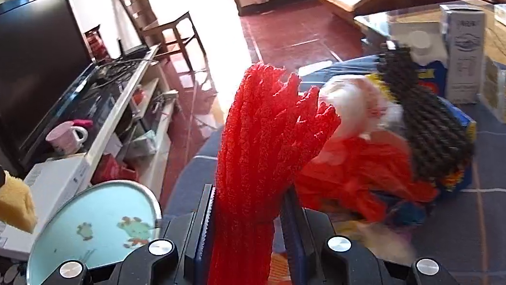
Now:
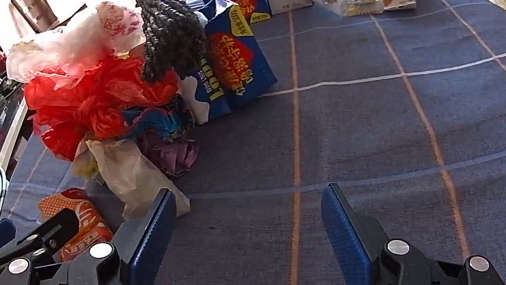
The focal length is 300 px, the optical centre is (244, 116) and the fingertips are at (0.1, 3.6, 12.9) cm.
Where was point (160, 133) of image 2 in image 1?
[405, 220]
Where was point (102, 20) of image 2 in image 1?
[365, 103]
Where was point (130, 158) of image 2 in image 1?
[392, 242]
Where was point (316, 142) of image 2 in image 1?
[497, 240]
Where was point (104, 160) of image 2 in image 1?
[373, 241]
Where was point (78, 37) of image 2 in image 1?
[349, 117]
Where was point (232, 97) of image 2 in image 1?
[442, 192]
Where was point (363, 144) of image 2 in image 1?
out of view
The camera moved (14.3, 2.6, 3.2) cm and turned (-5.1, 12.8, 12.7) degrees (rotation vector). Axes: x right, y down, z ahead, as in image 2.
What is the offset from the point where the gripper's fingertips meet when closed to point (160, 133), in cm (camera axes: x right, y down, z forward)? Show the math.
Match in image 1: (405, 220)
Lens distortion: too large to triangulate
Estimated depth ~ 18.7 cm
Right of the camera ~ -5.4 cm
Down from the camera ~ 1.1 cm
Offset = (right, down, depth) - fingertips = (-5.4, 1.1, 18.7) - (0.1, 3.6, 12.9) = (-5.5, -2.5, 5.8) cm
Would the fingertips close on that exact spot? no
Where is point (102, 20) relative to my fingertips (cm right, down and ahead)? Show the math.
Match in image 1: (365, 103)
Lens distortion: too large to triangulate
Estimated depth ~ 19.7 cm
Right of the camera ~ -10.6 cm
Down from the camera ~ -7.2 cm
Offset = (right, down, depth) - fingertips = (-10.6, -7.2, 19.7) - (0.1, 3.6, 12.9) = (-10.7, -10.8, 6.8) cm
Would the fingertips close on that exact spot? no
